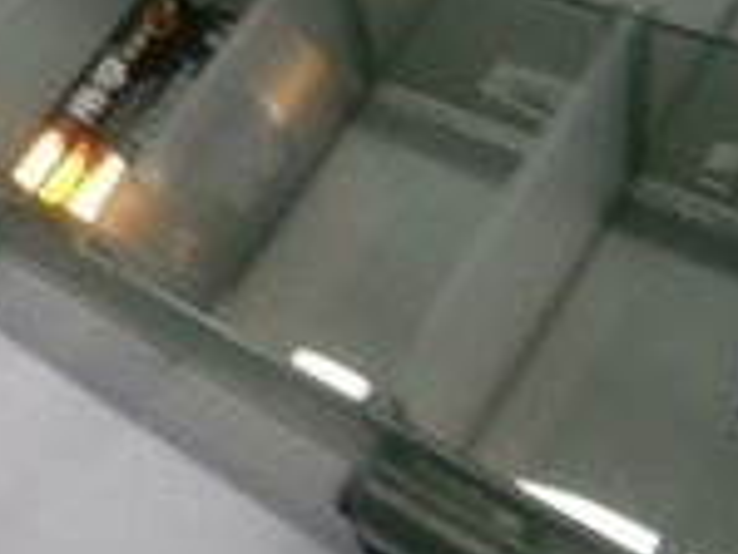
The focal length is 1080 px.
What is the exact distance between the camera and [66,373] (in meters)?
0.18

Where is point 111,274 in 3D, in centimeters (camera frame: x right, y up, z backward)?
(-3.4, 0.0, -14.0)

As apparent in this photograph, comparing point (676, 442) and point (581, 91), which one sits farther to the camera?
point (676, 442)

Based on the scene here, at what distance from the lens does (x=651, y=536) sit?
15.8 cm

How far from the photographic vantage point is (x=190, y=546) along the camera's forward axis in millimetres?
165

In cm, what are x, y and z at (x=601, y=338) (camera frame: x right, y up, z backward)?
(3.3, -0.9, -17.1)

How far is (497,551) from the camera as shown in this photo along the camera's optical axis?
12.8 cm

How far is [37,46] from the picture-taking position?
18.5cm

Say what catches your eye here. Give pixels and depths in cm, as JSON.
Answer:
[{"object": "small black battery", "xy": [121, 101], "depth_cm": 19.3}]

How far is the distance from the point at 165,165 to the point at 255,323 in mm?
37

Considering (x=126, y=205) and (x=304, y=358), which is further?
(x=304, y=358)

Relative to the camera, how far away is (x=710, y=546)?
0.16 metres

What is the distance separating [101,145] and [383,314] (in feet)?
0.19

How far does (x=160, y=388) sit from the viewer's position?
6.98 inches

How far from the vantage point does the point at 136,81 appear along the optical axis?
0.20 metres

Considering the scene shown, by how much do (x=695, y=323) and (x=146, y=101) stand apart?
0.10 m

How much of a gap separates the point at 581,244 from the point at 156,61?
83 millimetres

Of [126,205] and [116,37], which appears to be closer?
[126,205]
